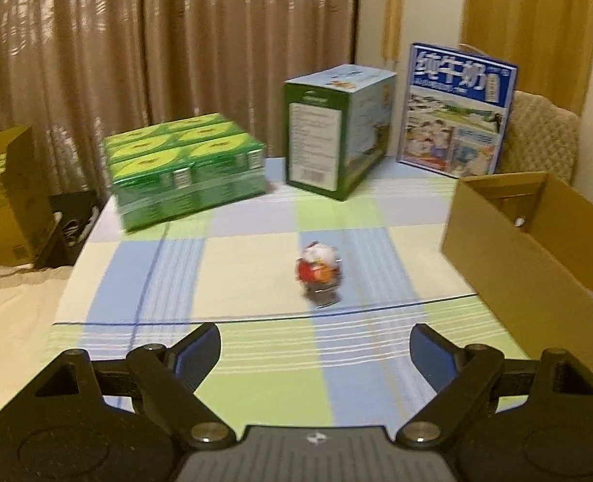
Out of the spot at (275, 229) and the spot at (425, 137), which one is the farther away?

the spot at (425, 137)

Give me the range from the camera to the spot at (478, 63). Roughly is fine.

roughly 23 inches

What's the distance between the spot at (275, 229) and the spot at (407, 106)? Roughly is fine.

roughly 16 inches

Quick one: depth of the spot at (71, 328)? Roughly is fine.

roughly 16 inches

